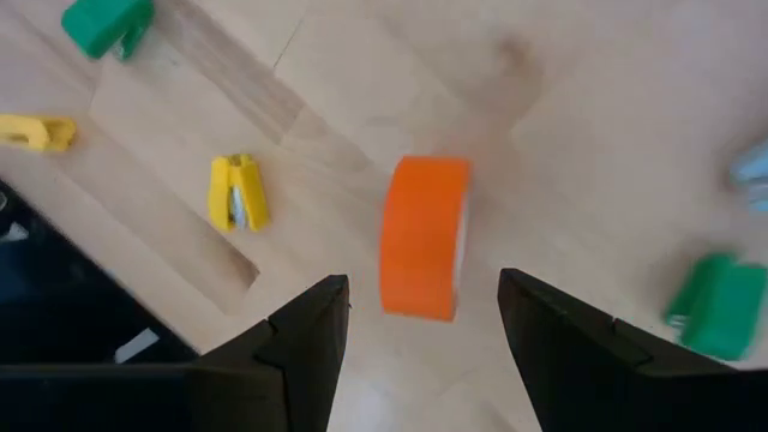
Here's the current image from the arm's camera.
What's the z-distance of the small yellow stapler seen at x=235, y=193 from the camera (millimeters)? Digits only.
191
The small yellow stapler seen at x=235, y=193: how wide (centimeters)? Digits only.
2.7
